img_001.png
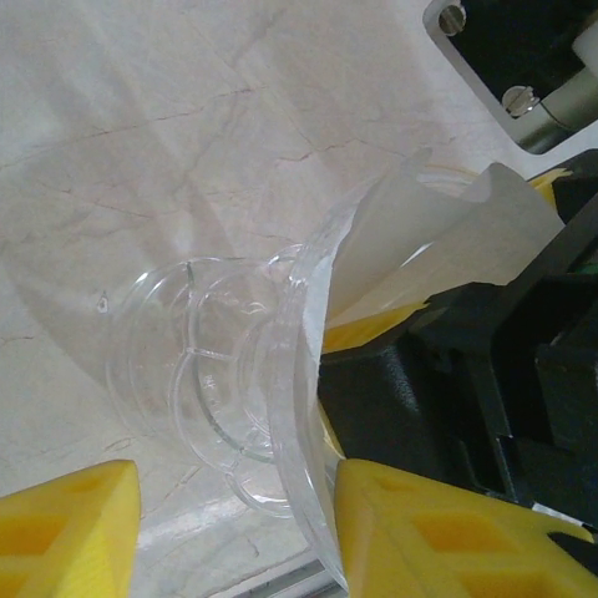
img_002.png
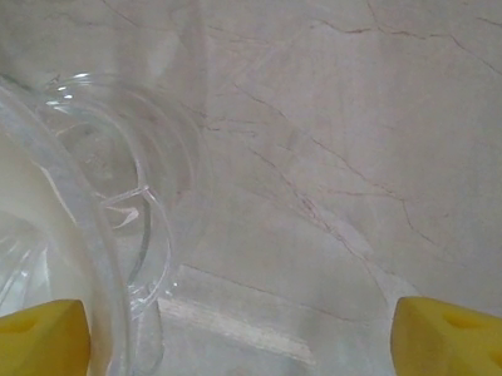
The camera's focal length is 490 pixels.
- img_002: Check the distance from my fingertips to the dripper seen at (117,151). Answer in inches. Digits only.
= 7.0
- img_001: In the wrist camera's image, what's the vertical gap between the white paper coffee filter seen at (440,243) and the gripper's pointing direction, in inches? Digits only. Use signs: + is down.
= -0.7
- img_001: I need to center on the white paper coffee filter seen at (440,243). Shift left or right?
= right
